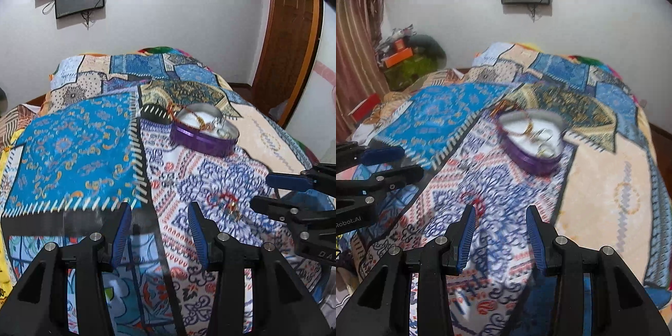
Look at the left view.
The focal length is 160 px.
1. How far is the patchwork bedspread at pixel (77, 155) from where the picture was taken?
18.9 cm
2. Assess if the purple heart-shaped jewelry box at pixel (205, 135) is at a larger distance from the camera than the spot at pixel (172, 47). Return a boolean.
false
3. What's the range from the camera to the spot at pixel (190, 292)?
11.2 cm
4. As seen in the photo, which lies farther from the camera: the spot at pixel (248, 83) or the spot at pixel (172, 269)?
the spot at pixel (248, 83)
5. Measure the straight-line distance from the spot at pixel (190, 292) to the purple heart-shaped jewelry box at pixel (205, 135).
18.3 cm
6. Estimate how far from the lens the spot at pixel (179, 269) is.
12.9 cm
